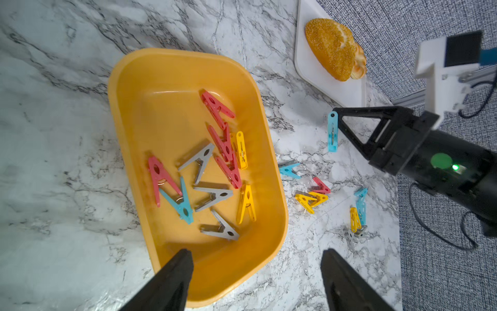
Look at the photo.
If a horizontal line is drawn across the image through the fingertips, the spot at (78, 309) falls below it.
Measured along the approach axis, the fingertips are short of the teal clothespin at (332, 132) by 181 millimetres.
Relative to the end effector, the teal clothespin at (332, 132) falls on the right.
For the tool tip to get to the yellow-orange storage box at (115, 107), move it 115 millimetres left, 58 millimetres up and 85 millimetres forward.
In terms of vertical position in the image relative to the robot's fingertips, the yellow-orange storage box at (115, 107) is further up.
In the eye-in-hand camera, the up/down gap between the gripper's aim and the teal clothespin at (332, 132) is 5 millimetres up.
